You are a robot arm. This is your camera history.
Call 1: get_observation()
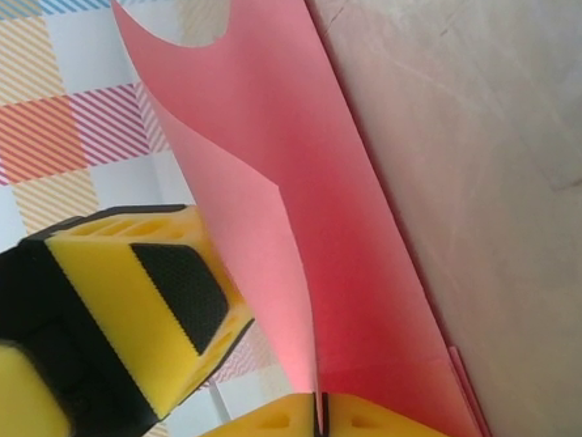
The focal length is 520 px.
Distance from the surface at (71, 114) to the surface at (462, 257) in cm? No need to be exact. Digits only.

62

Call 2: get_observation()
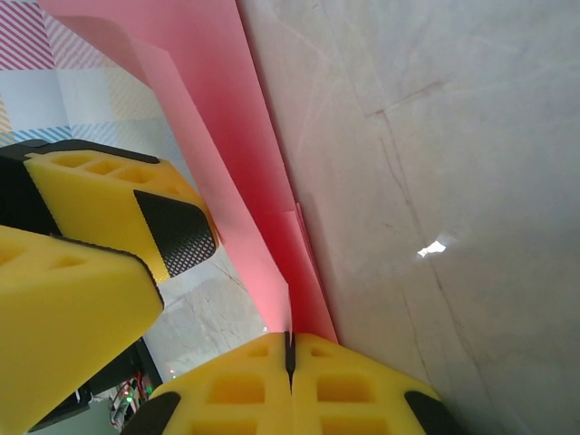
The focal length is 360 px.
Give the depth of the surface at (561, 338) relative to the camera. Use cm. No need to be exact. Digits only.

4

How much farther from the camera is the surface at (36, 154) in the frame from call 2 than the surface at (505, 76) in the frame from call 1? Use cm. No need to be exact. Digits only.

6

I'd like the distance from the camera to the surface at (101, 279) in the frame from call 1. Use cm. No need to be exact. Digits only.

13

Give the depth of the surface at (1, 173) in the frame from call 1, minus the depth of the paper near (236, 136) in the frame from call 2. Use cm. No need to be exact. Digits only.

51

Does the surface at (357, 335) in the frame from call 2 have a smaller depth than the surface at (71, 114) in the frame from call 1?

yes

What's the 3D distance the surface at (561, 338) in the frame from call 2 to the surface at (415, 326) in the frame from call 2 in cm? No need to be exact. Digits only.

2

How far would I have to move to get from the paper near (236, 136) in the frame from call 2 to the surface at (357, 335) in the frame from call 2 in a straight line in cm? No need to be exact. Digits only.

6

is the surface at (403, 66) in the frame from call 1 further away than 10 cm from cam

no

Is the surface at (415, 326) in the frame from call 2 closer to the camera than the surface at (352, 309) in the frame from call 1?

yes

